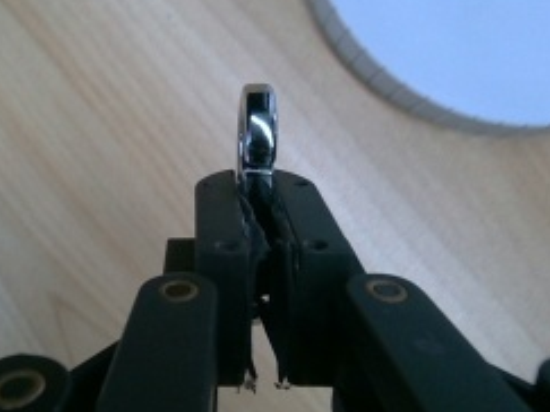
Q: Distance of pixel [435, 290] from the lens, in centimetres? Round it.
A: Approx. 20 centimetres
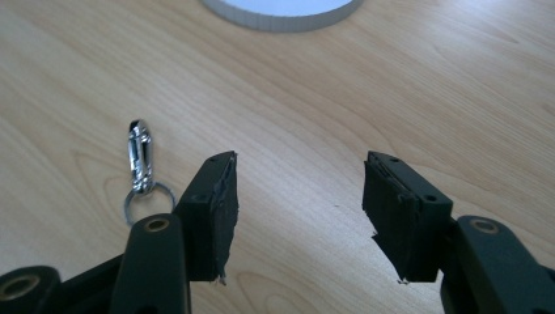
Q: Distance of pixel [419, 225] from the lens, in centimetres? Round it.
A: Approx. 7 centimetres
